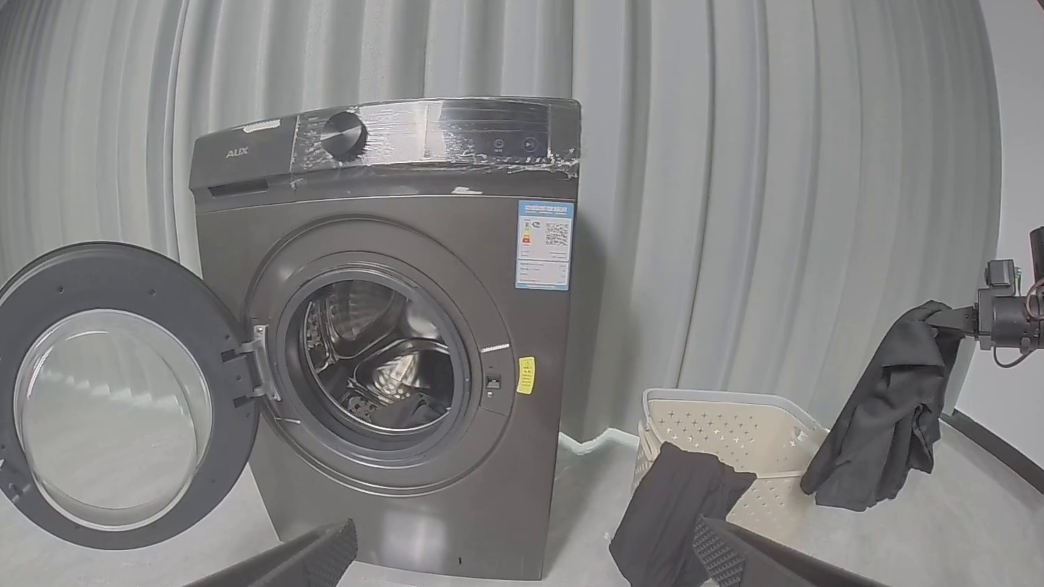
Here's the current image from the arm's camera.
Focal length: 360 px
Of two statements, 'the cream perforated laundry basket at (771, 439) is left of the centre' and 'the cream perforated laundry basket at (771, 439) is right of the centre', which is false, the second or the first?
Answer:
The first.
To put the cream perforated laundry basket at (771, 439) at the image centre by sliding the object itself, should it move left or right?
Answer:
Left.
